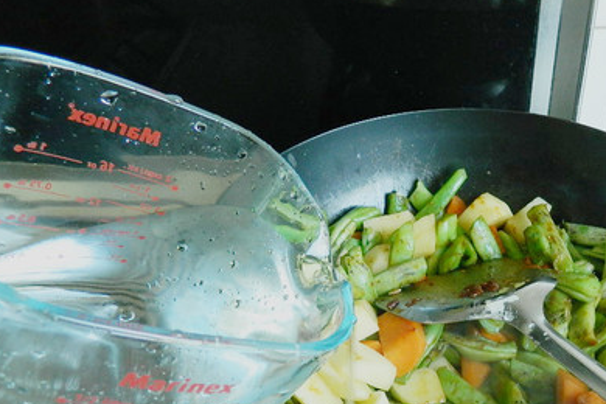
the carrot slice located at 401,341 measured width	2.7 centimetres
